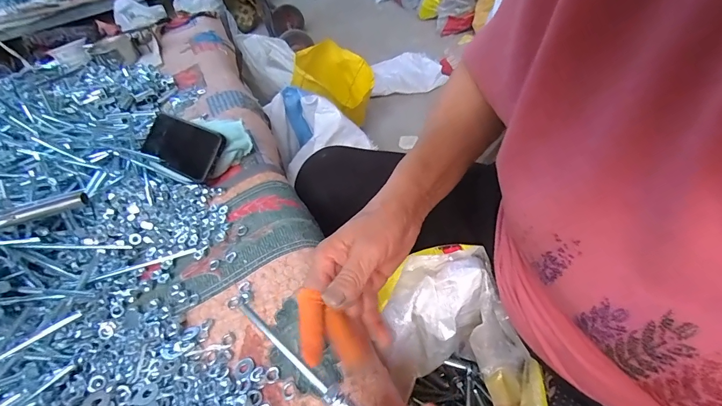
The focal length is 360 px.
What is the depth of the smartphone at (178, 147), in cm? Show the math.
Edge pixels: (149, 130), (216, 162)
Physical size parallel to the image plane ~ 11.0 cm
Apparent size = sqrt((216 - 149)**2 + (162 - 130)**2) = 74 px
Depth = focal length * physical size / apparent size = 360 * 11.0 / 74 = 53.5 cm
